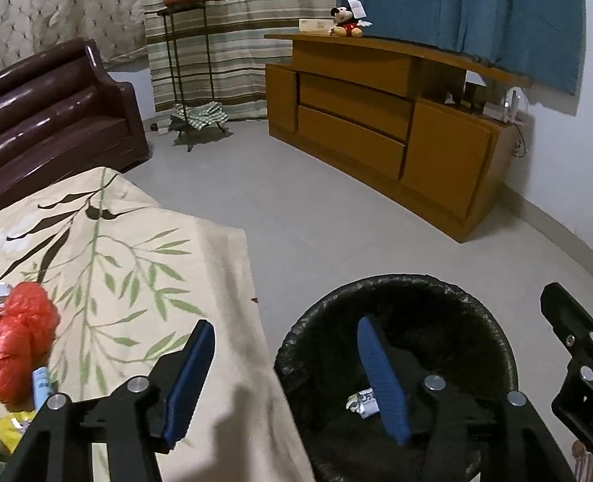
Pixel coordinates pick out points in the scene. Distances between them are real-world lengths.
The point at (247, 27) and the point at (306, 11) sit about 412 millimeters from each other.
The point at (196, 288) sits 185 millimeters from the camera.
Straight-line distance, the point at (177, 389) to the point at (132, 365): 97 millimeters.
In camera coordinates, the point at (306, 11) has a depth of 1552 millimeters.
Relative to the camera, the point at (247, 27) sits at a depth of 1621 millimeters.
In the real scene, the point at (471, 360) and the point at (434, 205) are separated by 964 millimeters, point to point.
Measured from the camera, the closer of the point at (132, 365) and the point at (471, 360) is the point at (132, 365).
